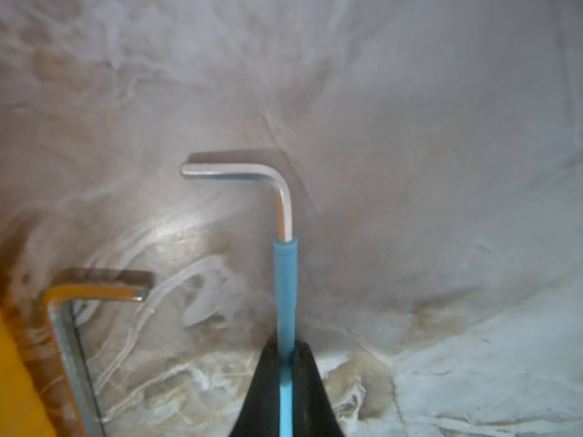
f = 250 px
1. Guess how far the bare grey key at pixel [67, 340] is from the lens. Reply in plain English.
The depth of the bare grey key at pixel [67, 340] is 8 centimetres.
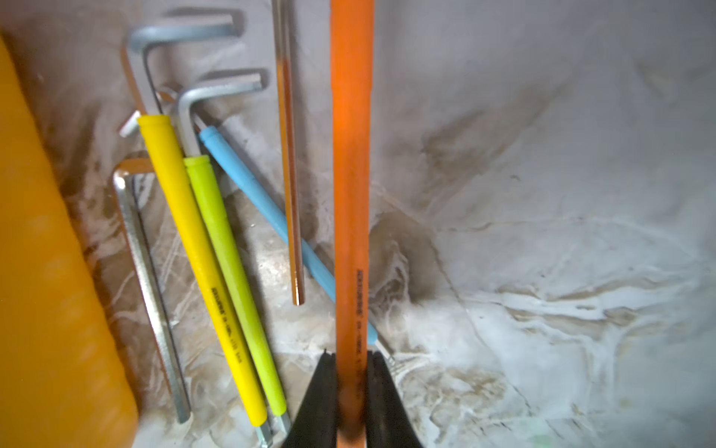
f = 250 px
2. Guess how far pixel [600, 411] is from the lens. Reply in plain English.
The depth of pixel [600, 411] is 14 centimetres.
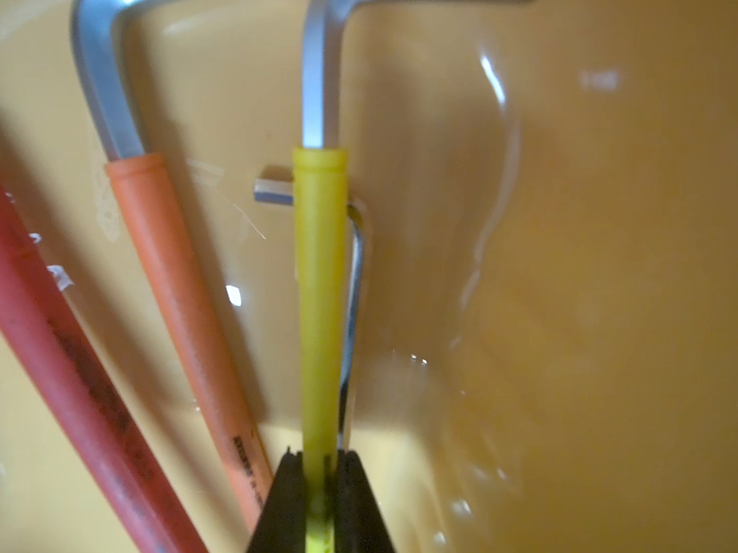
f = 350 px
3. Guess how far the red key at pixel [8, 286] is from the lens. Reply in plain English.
The depth of the red key at pixel [8, 286] is 7 centimetres.
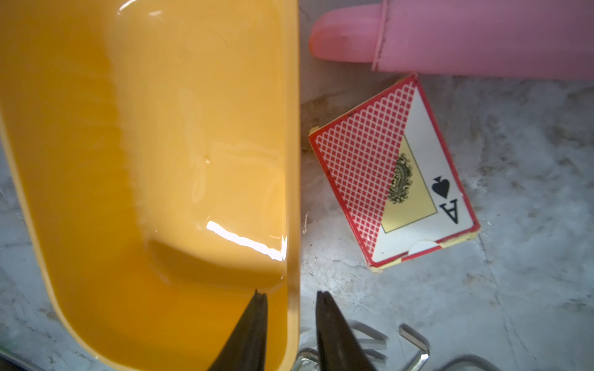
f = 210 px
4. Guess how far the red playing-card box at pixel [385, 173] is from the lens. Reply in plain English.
The depth of the red playing-card box at pixel [385, 173] is 12 centimetres.
